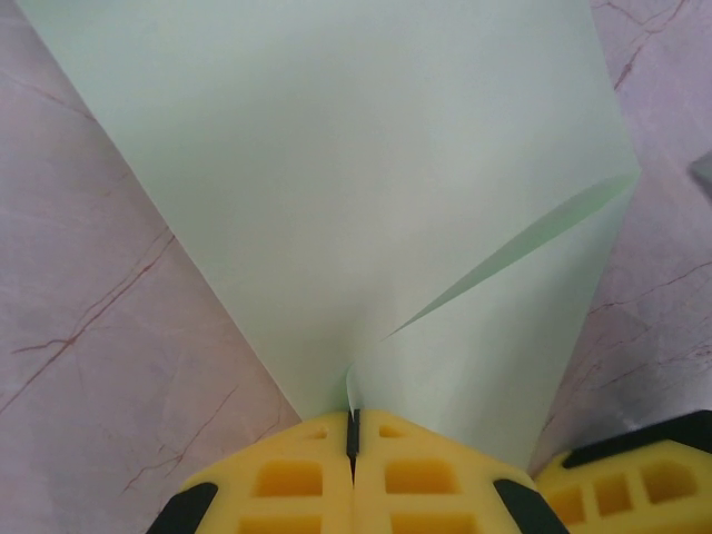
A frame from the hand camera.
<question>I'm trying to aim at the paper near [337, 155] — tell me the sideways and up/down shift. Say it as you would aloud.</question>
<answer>Zero centimetres to the left / six centimetres up.</answer>
